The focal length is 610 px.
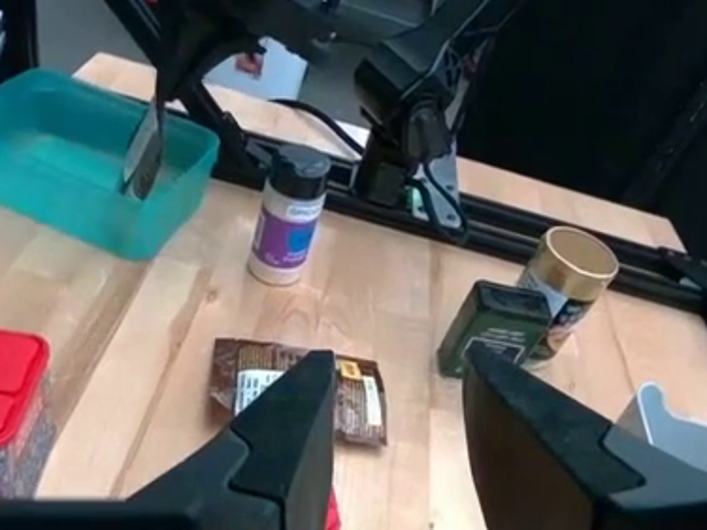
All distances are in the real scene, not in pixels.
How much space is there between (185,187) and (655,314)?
475mm

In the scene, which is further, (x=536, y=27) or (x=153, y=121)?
(x=536, y=27)

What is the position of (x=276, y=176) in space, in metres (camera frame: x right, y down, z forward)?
(-0.057, -0.065, 0.451)

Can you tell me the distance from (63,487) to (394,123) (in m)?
0.371

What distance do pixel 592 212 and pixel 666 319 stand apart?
177 mm

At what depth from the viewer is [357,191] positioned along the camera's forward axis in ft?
1.999

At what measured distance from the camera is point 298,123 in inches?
28.29

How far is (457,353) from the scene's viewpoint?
1.531 ft

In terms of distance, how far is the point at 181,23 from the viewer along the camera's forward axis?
398mm

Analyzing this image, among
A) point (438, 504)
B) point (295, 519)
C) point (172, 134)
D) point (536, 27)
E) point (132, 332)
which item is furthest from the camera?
point (536, 27)

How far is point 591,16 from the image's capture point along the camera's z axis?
121.4 cm

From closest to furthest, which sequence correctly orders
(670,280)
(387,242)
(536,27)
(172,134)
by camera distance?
1. (172,134)
2. (387,242)
3. (670,280)
4. (536,27)

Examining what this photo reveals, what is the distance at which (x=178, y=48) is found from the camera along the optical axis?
0.410 meters

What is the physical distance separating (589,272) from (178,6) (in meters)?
0.347

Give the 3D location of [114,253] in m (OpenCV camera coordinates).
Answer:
(-0.193, -0.009, 0.485)

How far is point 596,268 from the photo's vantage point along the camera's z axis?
1.527 feet

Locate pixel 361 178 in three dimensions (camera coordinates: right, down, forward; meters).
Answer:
(0.007, -0.085, 0.601)

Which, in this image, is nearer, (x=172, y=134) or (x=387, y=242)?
(x=172, y=134)

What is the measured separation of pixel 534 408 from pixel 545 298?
39.5 cm

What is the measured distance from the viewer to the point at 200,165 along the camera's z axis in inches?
19.53

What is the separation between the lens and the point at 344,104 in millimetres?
2501

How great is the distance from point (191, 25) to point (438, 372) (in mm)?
310

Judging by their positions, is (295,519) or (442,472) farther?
(442,472)
